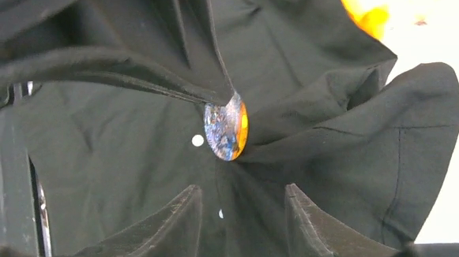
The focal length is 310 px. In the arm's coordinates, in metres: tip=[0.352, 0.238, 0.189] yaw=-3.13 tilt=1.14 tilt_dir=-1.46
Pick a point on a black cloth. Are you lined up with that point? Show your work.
Black cloth: pixel (99, 177)
Going straight down, the gripper lands at: (284, 214)
Offset right in the image ≈ -0.216 m
Offset up in the image ≈ 0.047 m
Image right, in the arm's axes = (cos(yaw), sin(yaw)) = (cos(-3.13), sin(-3.13)) = (-1.000, -0.012)
Image up, in the arm's axes = (-sin(yaw), cos(yaw)) = (0.012, -1.000)
Move = offset right × image right + offset up × image up = -0.216 × (-1.000, -0.012) + 0.047 × (0.012, -1.000) = (0.217, -0.044) m
Goal = tip + move = (0.352, 0.238) + (0.217, -0.044) = (0.569, 0.194) m
Distance to move = √(0.217² + (-0.044)²) = 0.221 m
Lined up (within 0.02 m)? 0.221 ≥ 0.02, so no
